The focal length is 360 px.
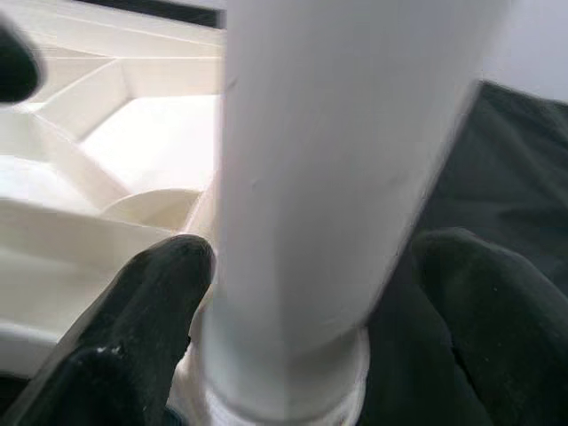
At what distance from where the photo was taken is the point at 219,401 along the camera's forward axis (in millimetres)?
95

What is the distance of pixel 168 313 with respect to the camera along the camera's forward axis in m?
0.070

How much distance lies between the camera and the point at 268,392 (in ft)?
0.305

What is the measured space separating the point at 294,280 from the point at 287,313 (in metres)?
0.011

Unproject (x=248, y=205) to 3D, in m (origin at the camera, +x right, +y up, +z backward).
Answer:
(-0.007, 0.001, -0.073)

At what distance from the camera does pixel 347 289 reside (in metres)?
0.082

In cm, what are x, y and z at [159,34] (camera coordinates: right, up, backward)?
(-11.2, 15.9, -32.3)

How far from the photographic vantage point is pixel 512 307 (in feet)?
0.220

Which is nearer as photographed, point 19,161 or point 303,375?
point 303,375

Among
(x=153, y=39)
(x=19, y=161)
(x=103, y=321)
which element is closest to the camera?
(x=103, y=321)

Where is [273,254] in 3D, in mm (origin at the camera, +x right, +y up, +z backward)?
(-2, -9, -76)

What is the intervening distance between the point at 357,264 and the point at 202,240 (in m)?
0.041

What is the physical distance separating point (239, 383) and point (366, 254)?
49 mm

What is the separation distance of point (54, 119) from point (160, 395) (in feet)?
0.668

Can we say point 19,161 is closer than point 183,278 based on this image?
No

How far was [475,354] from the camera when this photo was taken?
70 millimetres

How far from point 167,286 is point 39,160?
0.558 ft

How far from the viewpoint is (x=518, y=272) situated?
71 mm

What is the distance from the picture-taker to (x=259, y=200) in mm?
70

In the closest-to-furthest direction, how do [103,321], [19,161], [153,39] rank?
1. [103,321]
2. [19,161]
3. [153,39]

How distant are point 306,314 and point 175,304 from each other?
31 millimetres

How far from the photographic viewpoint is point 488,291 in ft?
0.235
